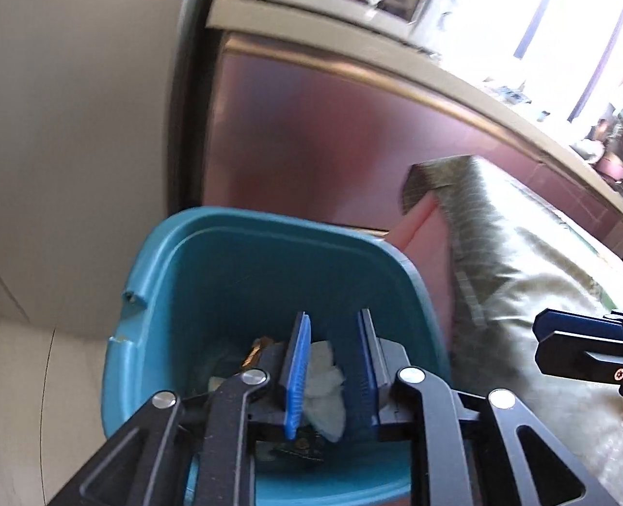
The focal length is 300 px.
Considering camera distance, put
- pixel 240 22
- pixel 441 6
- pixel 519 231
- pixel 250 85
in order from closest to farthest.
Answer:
pixel 519 231 → pixel 240 22 → pixel 250 85 → pixel 441 6

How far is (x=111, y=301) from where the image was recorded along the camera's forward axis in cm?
53.6

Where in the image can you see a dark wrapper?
(300, 445)

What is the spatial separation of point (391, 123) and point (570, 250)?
0.336 meters

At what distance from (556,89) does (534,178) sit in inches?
35.58

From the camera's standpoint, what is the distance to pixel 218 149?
17.51 inches

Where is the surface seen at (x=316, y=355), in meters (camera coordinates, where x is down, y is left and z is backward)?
(0.103, -0.004, -0.287)

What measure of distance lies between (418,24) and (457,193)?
426mm

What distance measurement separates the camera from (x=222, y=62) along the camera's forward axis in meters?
0.339

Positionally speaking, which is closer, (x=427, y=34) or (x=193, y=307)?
(x=193, y=307)

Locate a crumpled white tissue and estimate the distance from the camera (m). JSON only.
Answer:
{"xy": [324, 387], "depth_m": 0.259}

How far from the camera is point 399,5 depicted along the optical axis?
428 mm

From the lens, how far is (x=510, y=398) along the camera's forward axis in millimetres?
59

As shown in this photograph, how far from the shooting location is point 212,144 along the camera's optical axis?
438 millimetres

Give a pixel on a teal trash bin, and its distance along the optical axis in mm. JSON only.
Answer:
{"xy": [174, 241], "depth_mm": 182}

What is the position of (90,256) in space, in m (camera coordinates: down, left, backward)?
(0.010, 0.401, -0.431)

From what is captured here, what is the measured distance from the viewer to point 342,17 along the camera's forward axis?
17.70 inches

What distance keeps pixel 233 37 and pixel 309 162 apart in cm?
24.4

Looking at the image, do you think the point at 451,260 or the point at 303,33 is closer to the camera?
the point at 451,260

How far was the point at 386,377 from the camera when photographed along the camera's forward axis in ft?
0.257
